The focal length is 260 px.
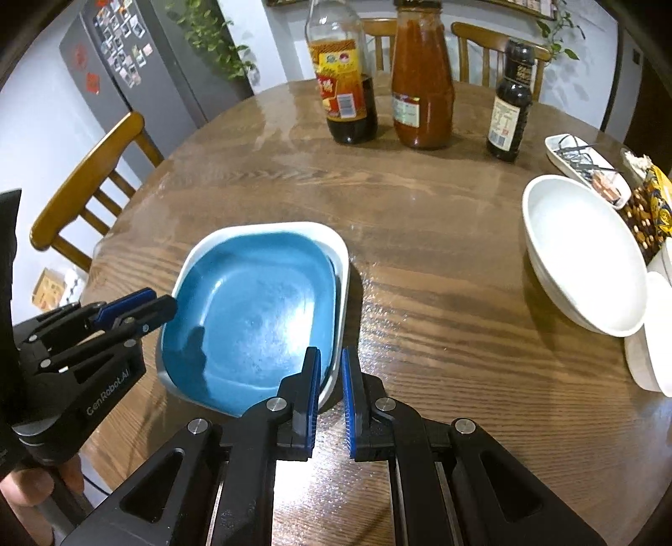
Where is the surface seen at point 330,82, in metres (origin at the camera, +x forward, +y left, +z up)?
(0.216, 0.004, 0.221)

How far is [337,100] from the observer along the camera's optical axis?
0.234 m

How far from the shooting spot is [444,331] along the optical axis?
0.167m

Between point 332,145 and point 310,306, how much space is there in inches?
9.29

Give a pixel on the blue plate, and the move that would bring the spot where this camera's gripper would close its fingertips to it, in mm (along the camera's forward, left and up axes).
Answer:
(251, 311), offset (46, 59, 20)

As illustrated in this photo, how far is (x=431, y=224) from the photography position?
21.2 cm

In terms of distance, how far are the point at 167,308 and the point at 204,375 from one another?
5.2 centimetres

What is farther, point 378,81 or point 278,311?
point 378,81

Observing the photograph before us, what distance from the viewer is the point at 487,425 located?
0.130 metres

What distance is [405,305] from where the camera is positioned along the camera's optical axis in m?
0.181

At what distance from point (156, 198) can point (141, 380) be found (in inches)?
12.03

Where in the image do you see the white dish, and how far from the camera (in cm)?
(342, 269), 16.9 cm

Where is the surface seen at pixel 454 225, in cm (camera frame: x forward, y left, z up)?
(20.7, -10.7, 5.5)

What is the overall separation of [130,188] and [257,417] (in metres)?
0.765

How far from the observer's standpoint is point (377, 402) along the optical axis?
0.076 metres

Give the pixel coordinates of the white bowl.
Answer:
[588,261]

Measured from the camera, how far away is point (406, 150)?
26.9cm

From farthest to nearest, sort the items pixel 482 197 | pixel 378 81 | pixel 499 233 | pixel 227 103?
1. pixel 227 103
2. pixel 378 81
3. pixel 482 197
4. pixel 499 233

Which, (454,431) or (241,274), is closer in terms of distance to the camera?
(454,431)

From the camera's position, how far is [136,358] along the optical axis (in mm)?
94
